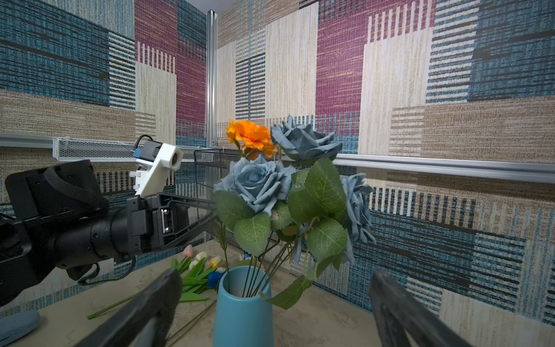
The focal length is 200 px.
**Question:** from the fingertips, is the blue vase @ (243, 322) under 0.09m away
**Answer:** nope

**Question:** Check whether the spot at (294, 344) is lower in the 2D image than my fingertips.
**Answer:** yep

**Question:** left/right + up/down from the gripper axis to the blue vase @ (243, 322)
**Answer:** 0.036m left; 0.174m down

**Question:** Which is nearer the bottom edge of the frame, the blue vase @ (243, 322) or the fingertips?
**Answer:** the blue vase @ (243, 322)

